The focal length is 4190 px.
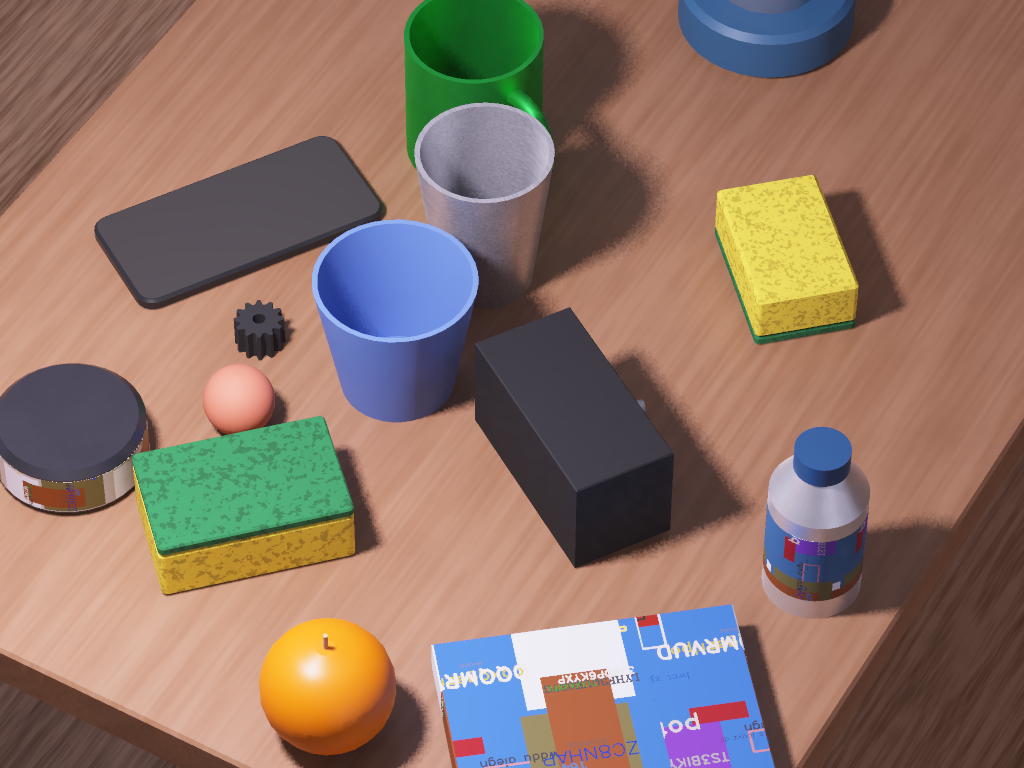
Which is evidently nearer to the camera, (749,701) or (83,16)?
(749,701)

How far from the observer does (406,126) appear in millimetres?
2444

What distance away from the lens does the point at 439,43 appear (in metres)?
2.444

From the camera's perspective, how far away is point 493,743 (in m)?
2.150

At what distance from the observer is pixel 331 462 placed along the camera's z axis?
2249mm

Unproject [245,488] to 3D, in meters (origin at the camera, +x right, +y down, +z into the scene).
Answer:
(-0.142, 0.056, 2.236)

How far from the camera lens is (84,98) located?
3.370 m

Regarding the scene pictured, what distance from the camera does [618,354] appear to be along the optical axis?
7.724ft

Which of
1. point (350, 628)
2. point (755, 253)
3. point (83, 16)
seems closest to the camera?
point (350, 628)

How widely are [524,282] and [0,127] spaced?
1068 mm

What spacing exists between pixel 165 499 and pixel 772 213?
0.396m

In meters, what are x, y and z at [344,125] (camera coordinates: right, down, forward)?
(-0.099, -0.153, 2.473)

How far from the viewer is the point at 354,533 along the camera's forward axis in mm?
2246

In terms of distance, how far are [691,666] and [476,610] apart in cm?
12.6

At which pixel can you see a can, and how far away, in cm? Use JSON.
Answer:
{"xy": [70, 437], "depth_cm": 226.6}

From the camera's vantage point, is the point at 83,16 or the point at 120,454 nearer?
the point at 120,454

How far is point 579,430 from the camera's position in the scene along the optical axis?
2.231 meters

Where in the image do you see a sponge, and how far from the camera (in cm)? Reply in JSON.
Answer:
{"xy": [786, 259], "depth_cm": 235.3}

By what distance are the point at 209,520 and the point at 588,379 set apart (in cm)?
21.8
